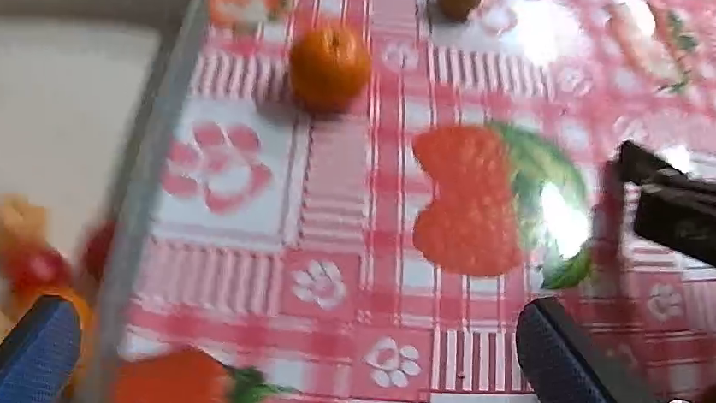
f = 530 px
Prompt: If this photo were flipped left-to-right, would the red tomato at (32, 267) appear to the left or right of the orange at (332, 67)?
Response: right

Prompt: Suppose someone pokes the red tomato at (32, 267) so it slides left in the picture; does it go away from the centre or toward the centre of the frame?
Response: away from the centre

